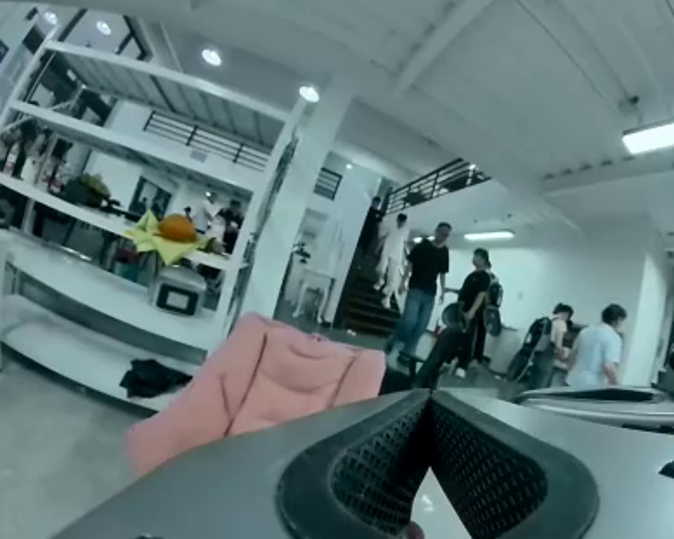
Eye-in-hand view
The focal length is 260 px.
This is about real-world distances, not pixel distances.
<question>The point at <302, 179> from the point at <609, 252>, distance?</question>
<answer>about 356 centimetres</answer>
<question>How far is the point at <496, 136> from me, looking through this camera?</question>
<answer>about 200 centimetres</answer>
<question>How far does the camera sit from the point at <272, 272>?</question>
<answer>about 182 centimetres</answer>
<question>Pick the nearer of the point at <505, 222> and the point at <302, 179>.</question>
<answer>the point at <302, 179></answer>
